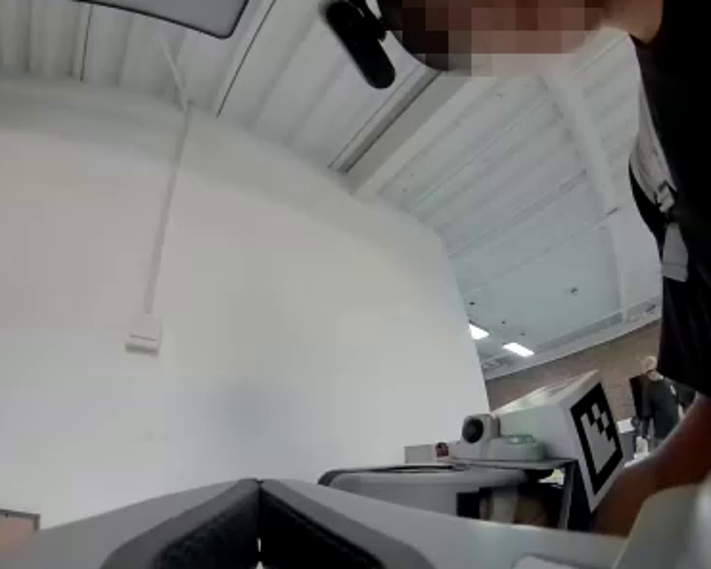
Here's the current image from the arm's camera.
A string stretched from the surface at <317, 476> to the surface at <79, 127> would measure sixty-five inches.
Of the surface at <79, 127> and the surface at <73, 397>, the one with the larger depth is the surface at <79, 127>.
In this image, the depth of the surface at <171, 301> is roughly twenty-nine inches.
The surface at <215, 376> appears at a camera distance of twenty-nine inches.
